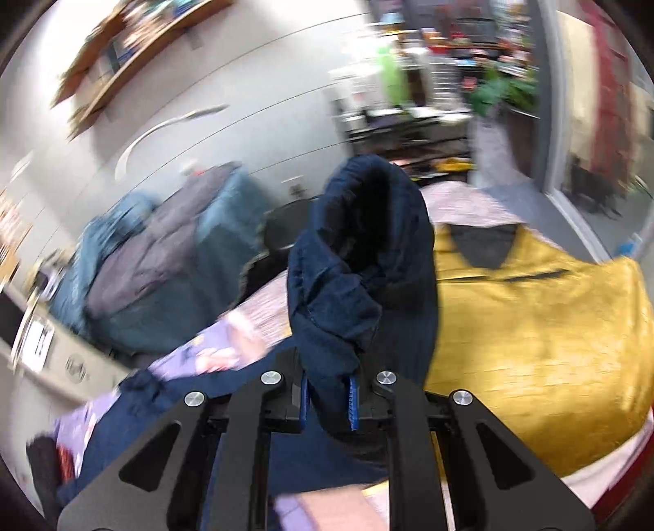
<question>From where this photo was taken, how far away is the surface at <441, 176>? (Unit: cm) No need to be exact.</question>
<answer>59 cm</answer>
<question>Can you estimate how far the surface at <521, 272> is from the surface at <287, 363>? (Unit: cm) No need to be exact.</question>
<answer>31 cm</answer>
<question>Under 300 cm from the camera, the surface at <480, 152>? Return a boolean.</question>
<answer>True</answer>
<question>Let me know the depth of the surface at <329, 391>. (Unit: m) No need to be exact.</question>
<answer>0.08 m</answer>
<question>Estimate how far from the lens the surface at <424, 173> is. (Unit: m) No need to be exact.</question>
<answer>0.59 m</answer>
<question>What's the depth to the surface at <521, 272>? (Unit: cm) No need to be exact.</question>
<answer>25 cm</answer>
